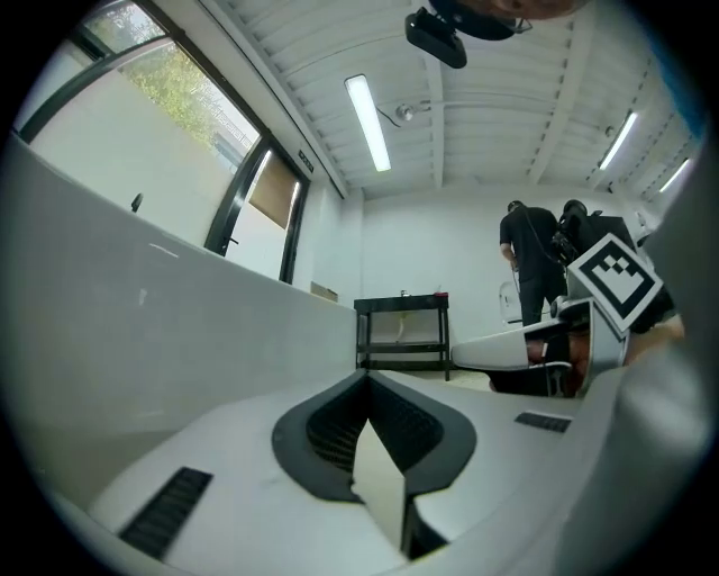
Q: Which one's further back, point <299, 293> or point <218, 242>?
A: point <218, 242>
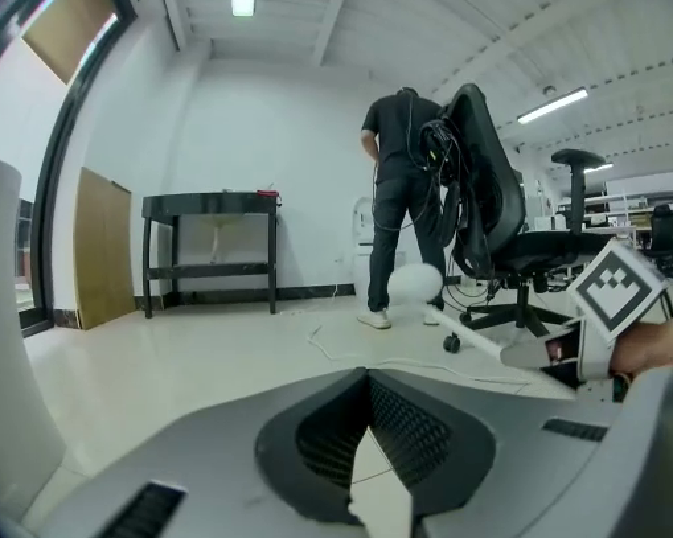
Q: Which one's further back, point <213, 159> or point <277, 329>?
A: point <213, 159>
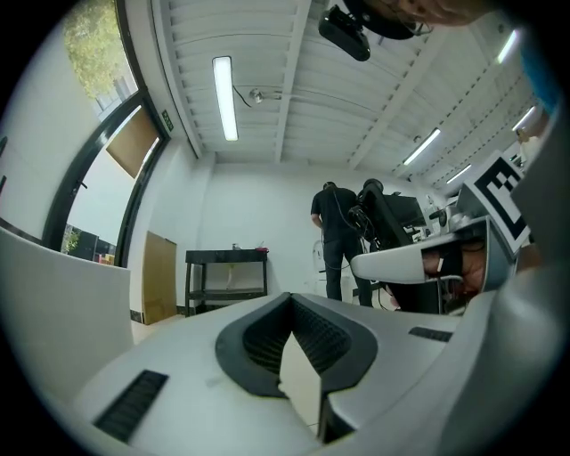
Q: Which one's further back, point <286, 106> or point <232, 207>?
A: point <232, 207>
